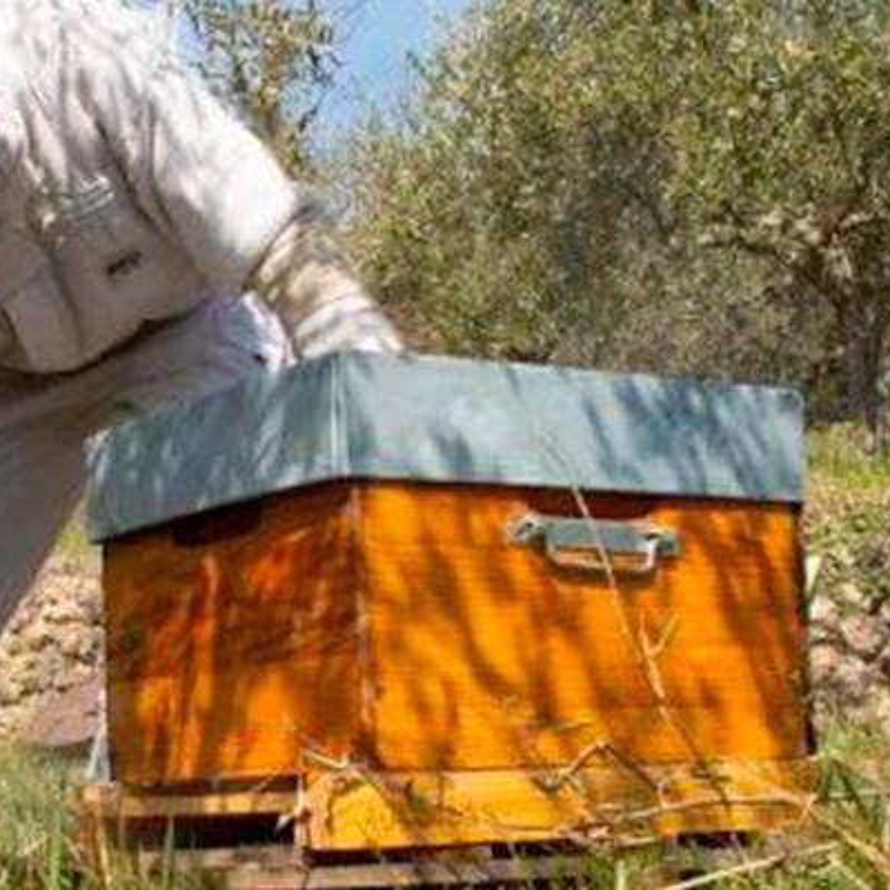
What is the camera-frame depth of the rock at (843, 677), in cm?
899.2
